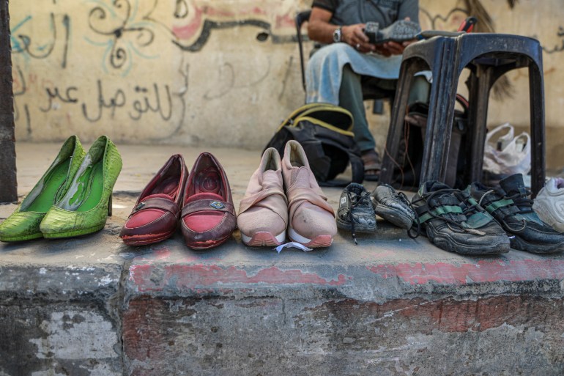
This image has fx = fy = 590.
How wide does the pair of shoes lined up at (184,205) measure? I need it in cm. The pair of shoes lined up at (184,205): about 21.0 cm.
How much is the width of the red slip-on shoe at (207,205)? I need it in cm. About 9.1 cm, judging by the image.
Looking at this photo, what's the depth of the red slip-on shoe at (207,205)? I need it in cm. The camera is 103.1 cm from the red slip-on shoe at (207,205).
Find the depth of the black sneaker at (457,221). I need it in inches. Looks like 42.8 in.
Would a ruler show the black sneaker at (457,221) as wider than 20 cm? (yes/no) No
